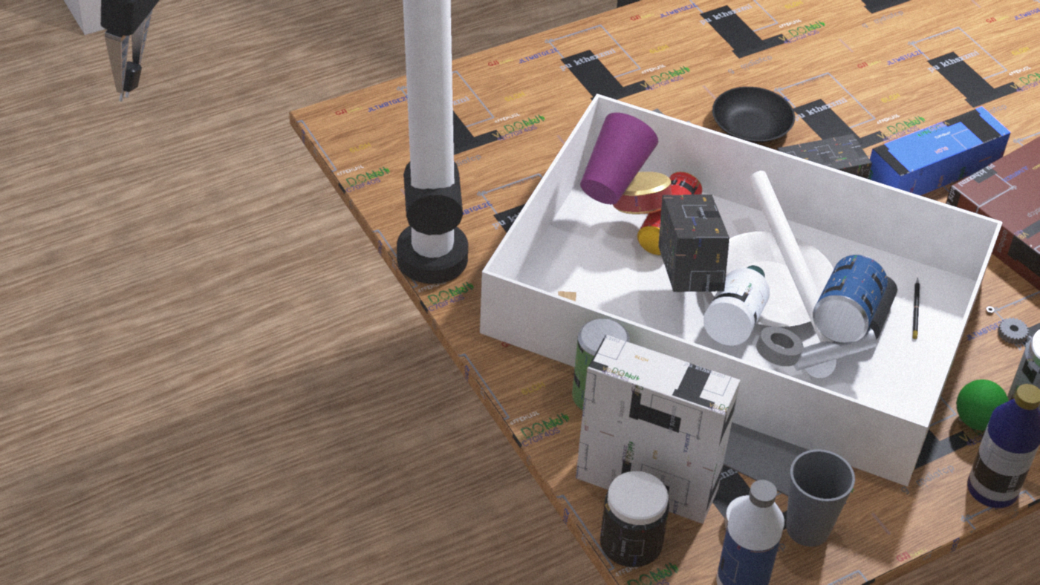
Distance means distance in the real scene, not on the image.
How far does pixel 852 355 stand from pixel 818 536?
330mm

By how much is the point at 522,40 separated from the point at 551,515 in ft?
2.865

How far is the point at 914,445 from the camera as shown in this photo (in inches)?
86.29

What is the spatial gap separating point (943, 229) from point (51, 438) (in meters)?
1.685

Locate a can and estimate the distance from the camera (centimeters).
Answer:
[644,194], 245.2 centimeters

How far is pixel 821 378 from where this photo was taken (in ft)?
7.751

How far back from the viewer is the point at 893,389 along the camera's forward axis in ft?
7.726

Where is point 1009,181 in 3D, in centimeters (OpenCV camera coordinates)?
(71.2, -16.1, 256.5)

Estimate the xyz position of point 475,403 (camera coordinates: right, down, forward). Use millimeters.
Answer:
(-84, 210, 3339)

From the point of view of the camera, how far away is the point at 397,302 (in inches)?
138.16

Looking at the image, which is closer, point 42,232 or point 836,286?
point 836,286

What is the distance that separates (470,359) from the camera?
2.364 metres

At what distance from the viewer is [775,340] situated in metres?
2.309

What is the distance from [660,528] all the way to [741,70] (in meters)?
0.965

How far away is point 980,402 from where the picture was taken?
2.272 meters

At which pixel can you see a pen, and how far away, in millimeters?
(916, 309), 2447 millimeters

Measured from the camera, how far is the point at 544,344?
235.6 cm

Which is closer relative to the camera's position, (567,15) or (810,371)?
(810,371)

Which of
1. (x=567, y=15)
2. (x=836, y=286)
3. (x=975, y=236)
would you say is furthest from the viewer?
(x=567, y=15)
